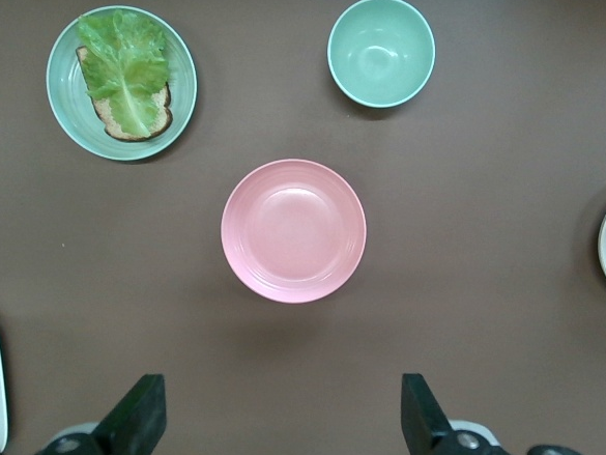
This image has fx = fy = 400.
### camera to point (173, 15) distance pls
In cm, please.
I'd estimate 55.6cm.

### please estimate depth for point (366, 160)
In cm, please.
It's 56.8cm away.

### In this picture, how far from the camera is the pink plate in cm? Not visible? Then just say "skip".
About 57.5cm.

